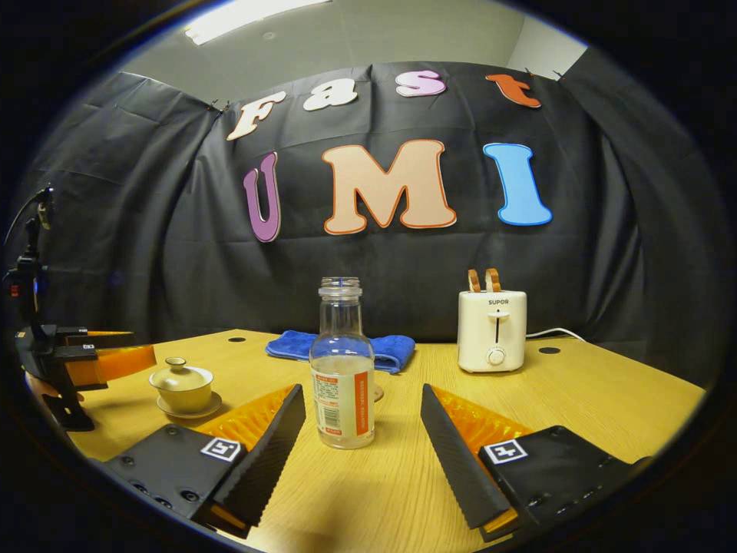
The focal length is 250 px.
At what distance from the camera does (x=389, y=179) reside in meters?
0.643

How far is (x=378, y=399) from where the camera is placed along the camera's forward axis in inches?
12.53

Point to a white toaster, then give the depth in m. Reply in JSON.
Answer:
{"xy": [491, 330], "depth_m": 0.365}

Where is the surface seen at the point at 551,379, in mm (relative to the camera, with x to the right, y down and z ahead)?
(309, 193, 291)

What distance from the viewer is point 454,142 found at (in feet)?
1.928

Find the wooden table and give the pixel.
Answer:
(585, 399)

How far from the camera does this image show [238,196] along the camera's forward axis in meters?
0.818

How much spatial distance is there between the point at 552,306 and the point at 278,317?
842 mm

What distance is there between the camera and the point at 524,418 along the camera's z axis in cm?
20.3

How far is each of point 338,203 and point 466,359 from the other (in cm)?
56.8

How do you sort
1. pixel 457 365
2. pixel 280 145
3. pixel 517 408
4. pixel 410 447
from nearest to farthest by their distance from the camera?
pixel 410 447 → pixel 517 408 → pixel 457 365 → pixel 280 145

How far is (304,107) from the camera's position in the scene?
75.4 centimetres

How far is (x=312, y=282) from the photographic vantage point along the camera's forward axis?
72.5cm

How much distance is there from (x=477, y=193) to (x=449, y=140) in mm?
212

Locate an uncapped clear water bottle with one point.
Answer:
[342,369]

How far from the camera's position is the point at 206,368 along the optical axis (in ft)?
1.309

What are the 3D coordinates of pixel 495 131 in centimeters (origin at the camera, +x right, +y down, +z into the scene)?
(38.5, -50.7, 54.8)

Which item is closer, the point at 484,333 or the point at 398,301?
the point at 484,333

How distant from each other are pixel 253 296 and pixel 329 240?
36.8 cm

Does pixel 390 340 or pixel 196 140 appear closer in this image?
pixel 390 340

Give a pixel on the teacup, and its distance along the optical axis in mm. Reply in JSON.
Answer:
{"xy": [183, 384], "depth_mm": 199}
